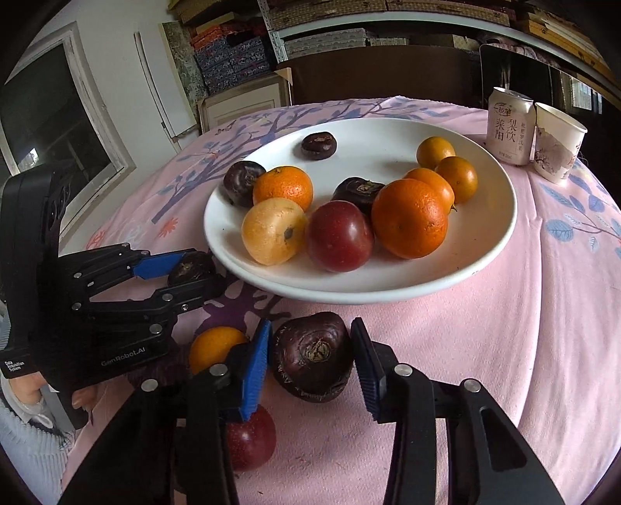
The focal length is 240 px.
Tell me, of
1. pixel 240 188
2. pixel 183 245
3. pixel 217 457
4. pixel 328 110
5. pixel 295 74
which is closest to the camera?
pixel 217 457

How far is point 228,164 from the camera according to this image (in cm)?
32.3

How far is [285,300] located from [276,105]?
45.90 inches

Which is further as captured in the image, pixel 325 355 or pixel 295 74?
pixel 295 74

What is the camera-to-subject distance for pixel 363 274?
140 mm

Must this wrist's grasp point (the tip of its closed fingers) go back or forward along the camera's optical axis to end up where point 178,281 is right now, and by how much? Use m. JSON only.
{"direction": "forward", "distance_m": 0.024}

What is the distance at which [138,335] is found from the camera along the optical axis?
92 millimetres

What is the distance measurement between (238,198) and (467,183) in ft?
0.602

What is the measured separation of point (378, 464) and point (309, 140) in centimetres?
28.9

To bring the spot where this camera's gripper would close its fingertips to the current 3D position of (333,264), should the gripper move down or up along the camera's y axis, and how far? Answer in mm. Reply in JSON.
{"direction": "up", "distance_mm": 37}

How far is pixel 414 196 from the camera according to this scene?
0.113 m

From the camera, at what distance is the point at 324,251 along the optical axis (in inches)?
4.87

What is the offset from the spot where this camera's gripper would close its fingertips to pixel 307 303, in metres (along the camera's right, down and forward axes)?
(-0.004, -0.013, 0.016)

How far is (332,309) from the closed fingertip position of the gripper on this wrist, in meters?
0.018

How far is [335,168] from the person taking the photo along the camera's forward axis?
0.770 ft

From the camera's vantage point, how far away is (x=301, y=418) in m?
0.102

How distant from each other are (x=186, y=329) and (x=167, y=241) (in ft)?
0.428

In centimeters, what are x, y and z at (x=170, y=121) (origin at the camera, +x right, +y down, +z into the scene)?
(-84.4, -85.1, 104.6)

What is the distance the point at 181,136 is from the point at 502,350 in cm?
162.9

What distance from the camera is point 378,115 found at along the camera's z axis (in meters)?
0.329

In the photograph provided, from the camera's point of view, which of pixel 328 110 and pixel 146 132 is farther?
pixel 146 132

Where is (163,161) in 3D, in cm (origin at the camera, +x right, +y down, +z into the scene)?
(-87.4, -61.0, 110.8)

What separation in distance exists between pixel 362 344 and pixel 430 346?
4.7cm

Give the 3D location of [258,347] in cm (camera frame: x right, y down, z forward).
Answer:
(-2.2, 3.4, 9.3)

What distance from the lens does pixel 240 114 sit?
3.510 ft

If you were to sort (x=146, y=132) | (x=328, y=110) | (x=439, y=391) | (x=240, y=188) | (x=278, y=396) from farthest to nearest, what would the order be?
(x=146, y=132), (x=328, y=110), (x=240, y=188), (x=278, y=396), (x=439, y=391)

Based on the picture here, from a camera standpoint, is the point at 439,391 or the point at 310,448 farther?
the point at 310,448
